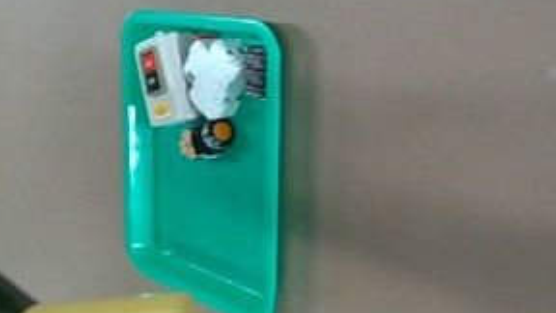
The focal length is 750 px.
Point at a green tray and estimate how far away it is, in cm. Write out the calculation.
Pixel: (201, 217)
Edge pixels: (201, 16), (201, 300)
Span in the image = 300 − 16 = 284 px
Actual span ≈ 32.8 cm
Depth = focal length × actual span / span in the image = 750 × 32.8 / 284 = 86.6 cm
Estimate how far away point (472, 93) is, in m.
0.621
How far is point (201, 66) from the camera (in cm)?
79.6
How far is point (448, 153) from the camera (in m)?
0.647
